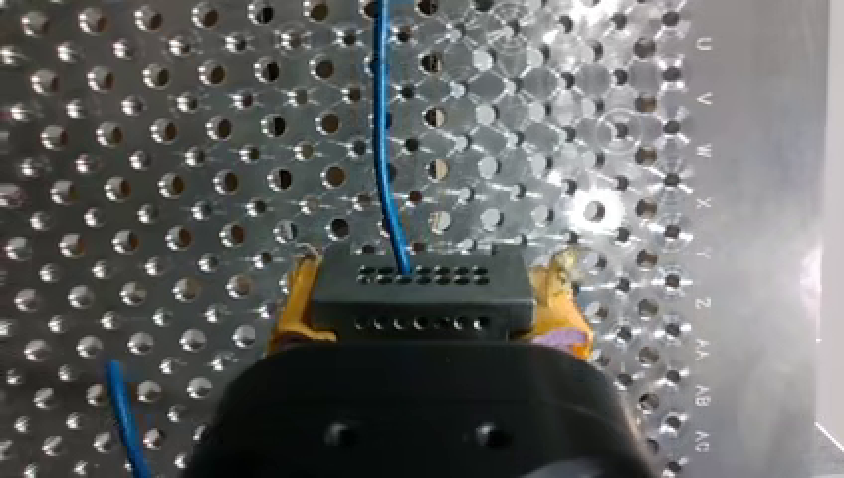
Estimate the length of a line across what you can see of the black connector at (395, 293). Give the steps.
Real span ≈ 4.2 cm
Endpoints: (311, 293), (532, 293)
Span in the image = 532 - 311 = 221 px
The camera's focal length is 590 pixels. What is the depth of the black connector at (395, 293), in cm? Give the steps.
Distance from the camera = focal length * real span / span in the image = 590 * 4.2 / 221 = 11.2 cm
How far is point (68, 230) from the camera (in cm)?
22.5
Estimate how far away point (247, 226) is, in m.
0.228
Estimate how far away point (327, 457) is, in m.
0.069
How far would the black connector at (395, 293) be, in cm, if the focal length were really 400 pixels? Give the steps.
Distance from the camera = focal length * real span / span in the image = 400 * 4.2 / 221 = 7.6 cm
